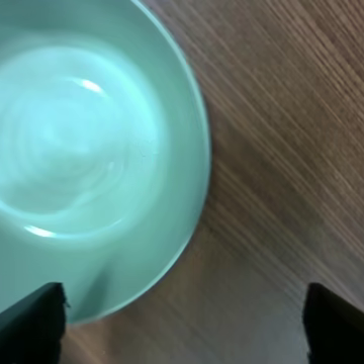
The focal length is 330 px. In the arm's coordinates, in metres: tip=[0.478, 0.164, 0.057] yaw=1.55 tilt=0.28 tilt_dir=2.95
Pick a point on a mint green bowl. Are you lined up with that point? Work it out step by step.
Mint green bowl: pixel (35, 152)
Going straight down, the gripper lands at: (178, 228)
Offset right in the image ≈ -0.066 m
Offset up in the image ≈ 0.037 m
Image right, in the arm's axes = (cos(yaw), sin(yaw)) = (cos(1.55), sin(1.55)) = (0.021, 1.000)
Image up, in the arm's axes = (-sin(yaw), cos(yaw)) = (-1.000, 0.021)
Move = offset right × image right + offset up × image up = -0.066 × (0.021, 1.000) + 0.037 × (-1.000, 0.021) = (-0.038, -0.065) m
Target = tip + move = (0.478, 0.164) + (-0.038, -0.065) = (0.440, 0.099) m
Distance to move = √((-0.038)² + (-0.065)²) = 0.075 m
Lined up (within 0.02 m)? 0.075 ≥ 0.02, so no
